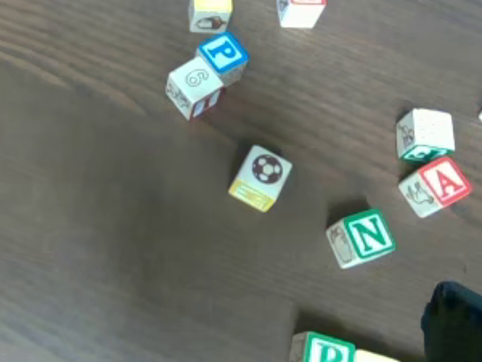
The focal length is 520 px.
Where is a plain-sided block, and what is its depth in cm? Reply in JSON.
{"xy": [262, 176], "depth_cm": 35.4}
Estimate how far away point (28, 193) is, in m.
0.366
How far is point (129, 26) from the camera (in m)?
0.434
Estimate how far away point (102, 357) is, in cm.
32.5
